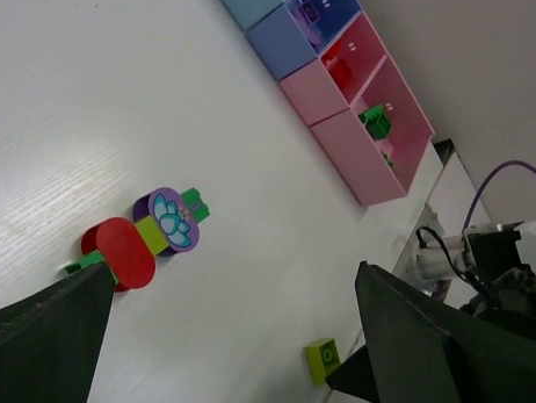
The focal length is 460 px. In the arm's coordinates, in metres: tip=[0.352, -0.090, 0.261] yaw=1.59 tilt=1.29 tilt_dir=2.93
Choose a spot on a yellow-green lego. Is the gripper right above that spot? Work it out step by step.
Yellow-green lego: at (324, 361)
Going straight down, the gripper lands at: (29, 332)
Offset right in the image ~ 0.320 m
Offset up in the image ~ -0.016 m
Image right, in the arm's axes = (cos(yaw), sin(yaw)) = (cos(1.59), sin(1.59)) = (-0.019, 1.000)
Image up, in the arm's axes = (-sin(yaw), cos(yaw)) = (-1.000, -0.019)
Move = offset right * image right + offset up * image up = 0.320 * (-0.019, 1.000) + (-0.016) * (-1.000, -0.019) = (0.010, 0.320) m
Goal = tip + move = (0.352, -0.090) + (0.010, 0.320) = (0.362, 0.230) m
Length of the move = sqrt(0.010**2 + 0.320**2) = 0.320 m
Lined up (within 0.02 m)? 0.320 >= 0.02, so no
